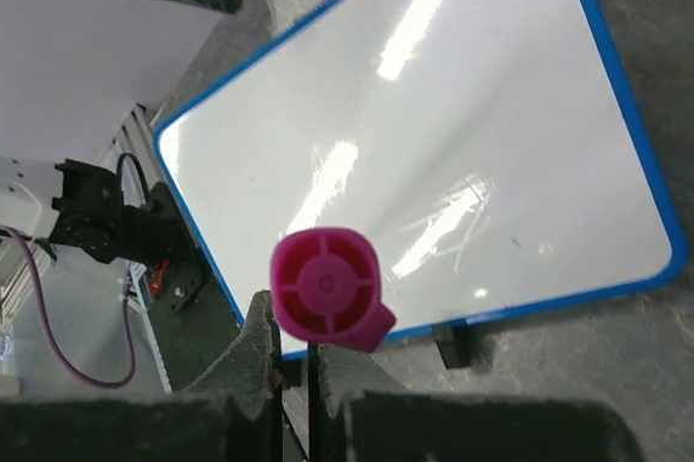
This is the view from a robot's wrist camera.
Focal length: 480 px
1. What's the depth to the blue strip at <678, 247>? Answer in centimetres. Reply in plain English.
The camera is separated from the blue strip at <678, 247> by 23 cm.
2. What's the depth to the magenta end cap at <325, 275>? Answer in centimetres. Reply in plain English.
The camera is separated from the magenta end cap at <325, 275> by 8 cm.
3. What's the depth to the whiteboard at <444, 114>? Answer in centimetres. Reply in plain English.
The camera is separated from the whiteboard at <444, 114> by 26 cm.
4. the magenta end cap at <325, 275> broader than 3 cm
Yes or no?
no
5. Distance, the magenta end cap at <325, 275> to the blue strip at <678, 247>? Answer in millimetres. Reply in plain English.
Straight-line distance, the magenta end cap at <325, 275> to the blue strip at <678, 247>: 230 mm.
